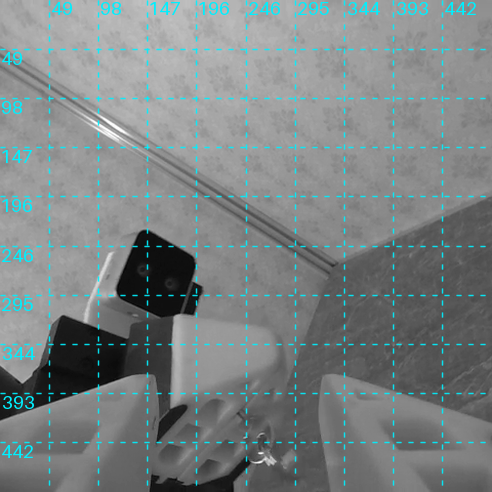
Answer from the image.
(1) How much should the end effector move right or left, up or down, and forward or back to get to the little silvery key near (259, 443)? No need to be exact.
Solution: 0.01 m right, 0.06 m down, 0.03 m forward
